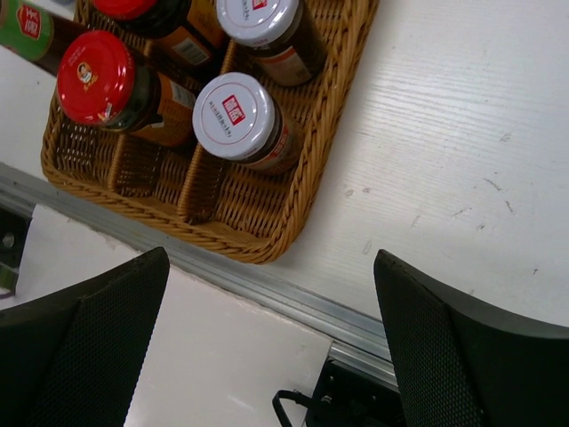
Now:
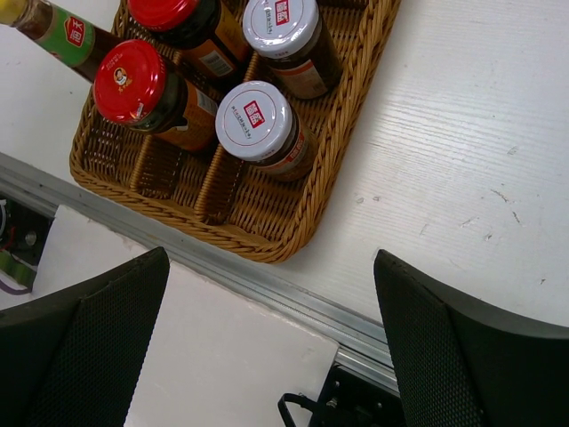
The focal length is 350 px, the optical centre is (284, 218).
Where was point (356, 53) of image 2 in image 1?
[340, 37]
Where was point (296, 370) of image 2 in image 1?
[290, 366]
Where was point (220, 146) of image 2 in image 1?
[200, 145]
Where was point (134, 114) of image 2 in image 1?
[103, 115]
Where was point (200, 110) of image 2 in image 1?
[176, 105]
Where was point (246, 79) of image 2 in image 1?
[223, 71]
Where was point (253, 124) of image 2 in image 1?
[233, 121]
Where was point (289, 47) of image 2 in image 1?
[268, 34]
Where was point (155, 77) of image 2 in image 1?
[122, 73]
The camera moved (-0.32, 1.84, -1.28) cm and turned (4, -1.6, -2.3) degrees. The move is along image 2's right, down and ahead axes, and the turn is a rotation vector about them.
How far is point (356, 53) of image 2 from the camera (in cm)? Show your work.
In image 1: (340, 37)
Lens distortion: small
With the camera's turn undone = (340, 37) rotated by (-4, 1.6, 2.3) degrees = (355, 69)
Shift in y = 69 - 53 = 16 px
Pixels from centre = 69 - 218 = -149 px
Depth = (focal length * move down - pixels from centre * move ahead) / shift = (350 * 1.84 - (-149) * (-1.28)) / 16 = (644 - 190.72) / 16 = 453.28 / 16 = 28.3 cm
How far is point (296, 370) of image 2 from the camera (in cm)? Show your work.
In image 1: (290, 366)
Lens distortion: small
With the camera's turn undone = (290, 366) rotated by (-4, 1.6, 2.3) degrees = (293, 396)
Shift in y = 396 - 370 = 26 px
Pixels from centre = 396 - 218 = 178 px
Depth = (focal length * move down - pixels from centre * move ahead) / shift = (350 * 1.84 - 178 * (-1.28)) / 26 = (644 - (-227.84)) / 26 = 871.84 / 26 = 33.5 cm
